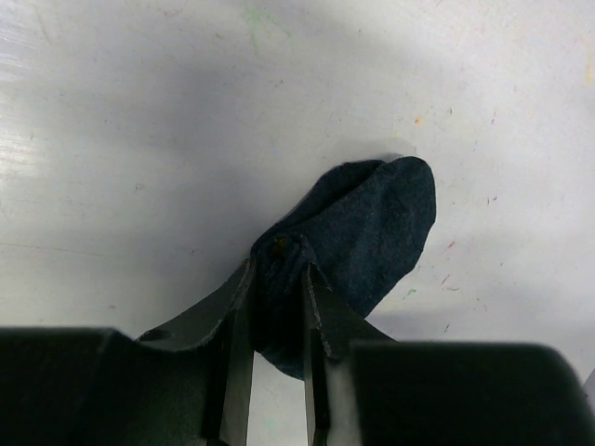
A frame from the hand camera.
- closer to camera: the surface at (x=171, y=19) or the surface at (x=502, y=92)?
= surface at (x=171, y=19)
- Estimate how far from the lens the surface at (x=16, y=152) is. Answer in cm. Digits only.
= 10.3
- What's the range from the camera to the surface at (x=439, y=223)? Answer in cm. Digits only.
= 21.4
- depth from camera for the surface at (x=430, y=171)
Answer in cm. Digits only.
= 18.2
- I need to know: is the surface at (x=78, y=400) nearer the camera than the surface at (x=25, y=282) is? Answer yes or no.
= yes
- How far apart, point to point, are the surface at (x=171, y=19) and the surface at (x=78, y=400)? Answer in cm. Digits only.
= 11.1
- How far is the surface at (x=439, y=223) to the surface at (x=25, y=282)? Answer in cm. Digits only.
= 19.9
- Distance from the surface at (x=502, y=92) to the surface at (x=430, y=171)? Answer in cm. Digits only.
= 6.3
